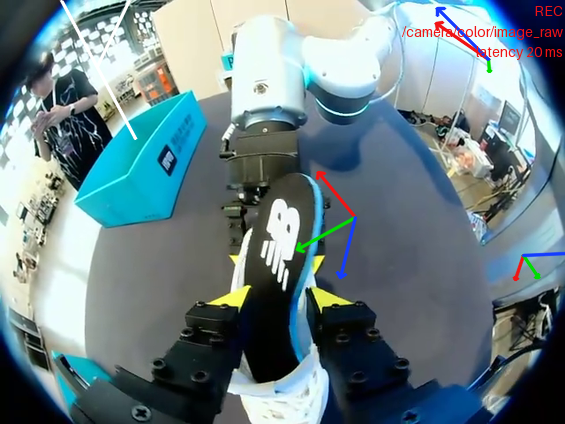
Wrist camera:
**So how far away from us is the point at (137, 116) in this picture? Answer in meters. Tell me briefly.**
Estimated at 0.435 meters.

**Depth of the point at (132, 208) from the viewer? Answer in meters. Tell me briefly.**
Somewhere near 0.305 meters.

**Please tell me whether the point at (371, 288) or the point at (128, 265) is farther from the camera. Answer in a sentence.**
The point at (128, 265) lies farther out.

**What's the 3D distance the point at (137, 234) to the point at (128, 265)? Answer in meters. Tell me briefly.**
Somewhere around 0.074 meters.

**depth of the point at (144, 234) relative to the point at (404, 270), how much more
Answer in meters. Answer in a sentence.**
That's about 0.099 meters.

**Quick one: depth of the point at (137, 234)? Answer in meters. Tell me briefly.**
About 0.337 meters from the camera.

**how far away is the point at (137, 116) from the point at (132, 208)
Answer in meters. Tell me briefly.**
Close to 0.401 meters.

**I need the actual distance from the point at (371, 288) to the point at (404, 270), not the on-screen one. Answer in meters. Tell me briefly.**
About 0.062 meters, straight-line.

